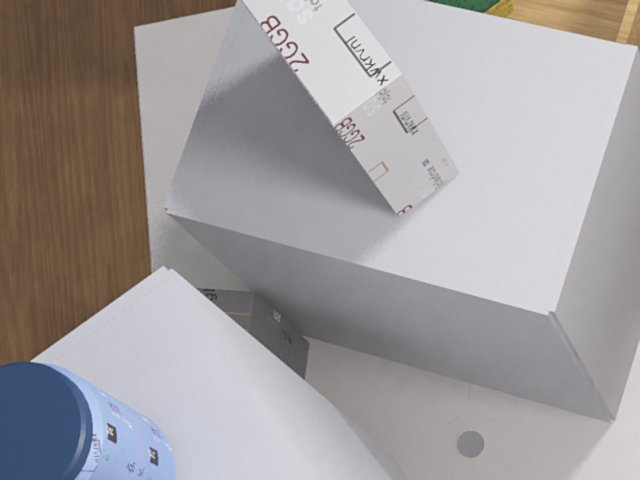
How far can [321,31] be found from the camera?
129.9 centimetres

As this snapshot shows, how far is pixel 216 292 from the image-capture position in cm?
171.0

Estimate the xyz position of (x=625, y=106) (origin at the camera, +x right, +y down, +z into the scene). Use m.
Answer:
(0.228, -0.100, 1.471)

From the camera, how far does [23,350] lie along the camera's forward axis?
289.1 centimetres

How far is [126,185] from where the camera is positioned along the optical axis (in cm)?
292.6

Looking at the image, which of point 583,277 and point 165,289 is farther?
point 583,277

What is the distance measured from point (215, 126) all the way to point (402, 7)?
17.1cm

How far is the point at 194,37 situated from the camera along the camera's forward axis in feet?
6.566

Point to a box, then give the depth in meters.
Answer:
[359, 95], 1.279 meters

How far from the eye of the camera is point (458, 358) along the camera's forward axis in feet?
5.633

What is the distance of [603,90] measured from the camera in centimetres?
145.6

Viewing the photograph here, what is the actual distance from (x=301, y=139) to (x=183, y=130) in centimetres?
48.5

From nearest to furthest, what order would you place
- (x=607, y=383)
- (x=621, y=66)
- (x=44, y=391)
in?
1. (x=44, y=391)
2. (x=621, y=66)
3. (x=607, y=383)

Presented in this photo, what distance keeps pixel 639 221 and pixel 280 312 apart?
13.62 inches

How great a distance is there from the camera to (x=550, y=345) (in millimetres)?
1524

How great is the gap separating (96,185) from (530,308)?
62.84 inches

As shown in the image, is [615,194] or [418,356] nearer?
[615,194]

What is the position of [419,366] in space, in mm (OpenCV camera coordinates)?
(92, 117, 1829)
